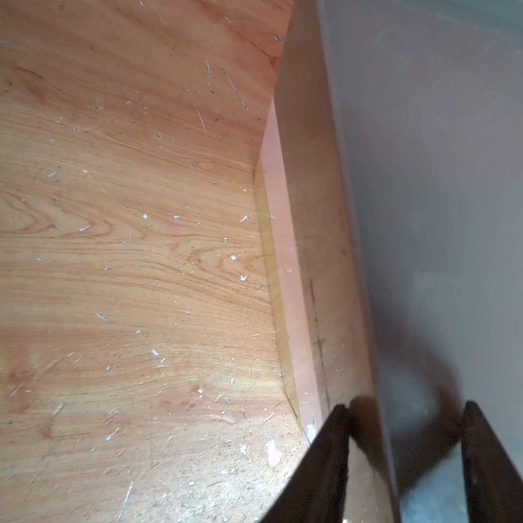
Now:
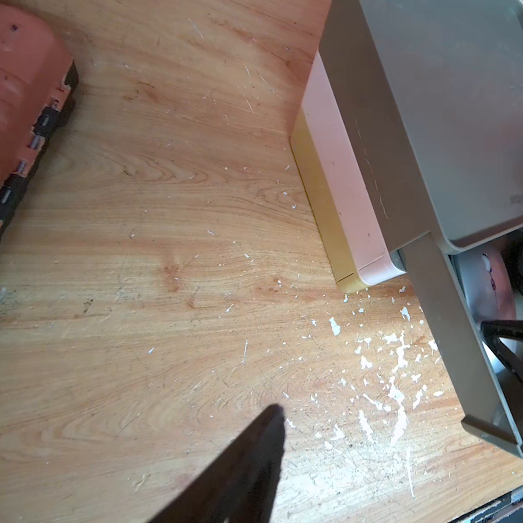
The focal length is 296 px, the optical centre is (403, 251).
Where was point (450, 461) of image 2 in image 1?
out of view
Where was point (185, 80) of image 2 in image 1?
[99, 72]
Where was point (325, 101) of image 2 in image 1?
[278, 182]
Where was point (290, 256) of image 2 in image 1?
[224, 353]
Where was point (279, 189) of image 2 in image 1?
[226, 251]
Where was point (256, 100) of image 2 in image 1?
[212, 113]
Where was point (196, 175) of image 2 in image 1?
[92, 226]
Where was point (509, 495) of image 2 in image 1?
out of view
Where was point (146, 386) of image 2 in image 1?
out of view
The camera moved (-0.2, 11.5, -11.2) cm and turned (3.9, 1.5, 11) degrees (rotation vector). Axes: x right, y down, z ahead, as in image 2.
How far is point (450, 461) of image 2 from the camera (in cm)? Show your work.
Same point in image 1: out of view, so can't triangulate
Depth by eye ≈ 38.6 cm
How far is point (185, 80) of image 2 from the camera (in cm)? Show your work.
Same point in image 1: (99, 72)
Lens distortion: small, but non-square pixels can throw off triangulation
Depth by eye ≈ 32.5 cm
